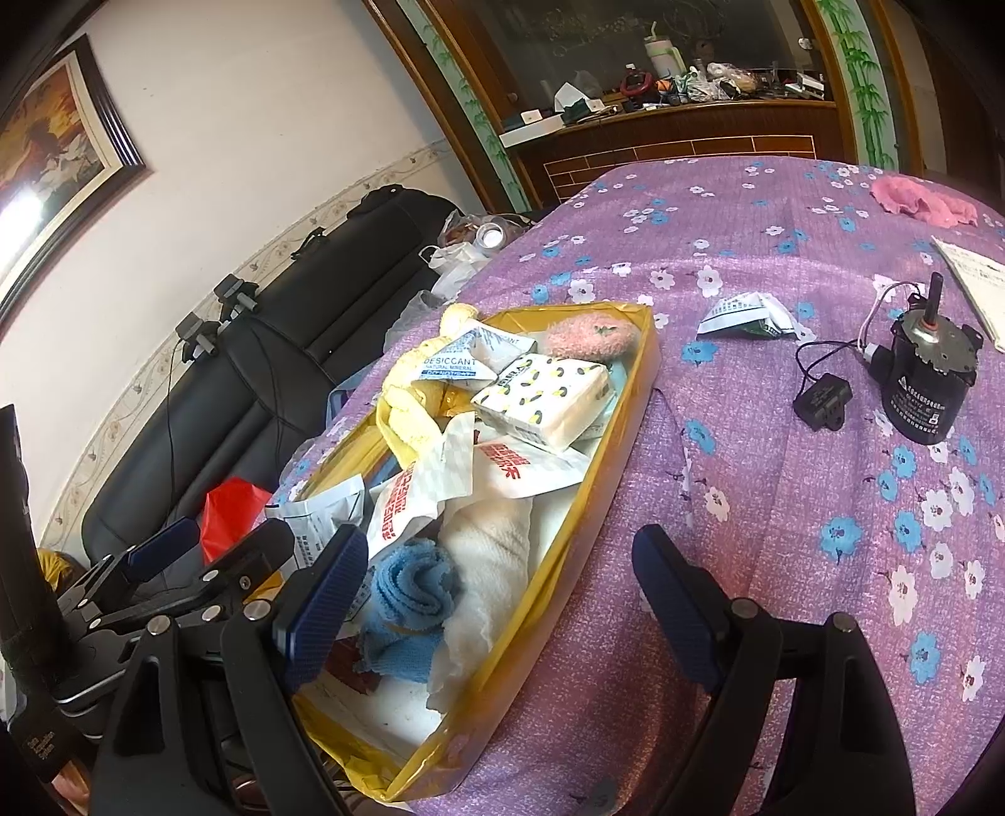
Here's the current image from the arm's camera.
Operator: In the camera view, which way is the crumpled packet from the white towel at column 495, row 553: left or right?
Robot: right
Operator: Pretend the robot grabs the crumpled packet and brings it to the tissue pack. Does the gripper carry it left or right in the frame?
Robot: left
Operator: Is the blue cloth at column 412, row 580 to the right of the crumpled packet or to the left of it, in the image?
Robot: left
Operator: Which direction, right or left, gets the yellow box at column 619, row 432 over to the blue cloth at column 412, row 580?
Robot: left
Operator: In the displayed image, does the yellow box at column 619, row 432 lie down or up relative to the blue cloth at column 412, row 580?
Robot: up
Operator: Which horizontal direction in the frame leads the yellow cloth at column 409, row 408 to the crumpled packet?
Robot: right
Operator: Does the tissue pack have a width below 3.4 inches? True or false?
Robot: true
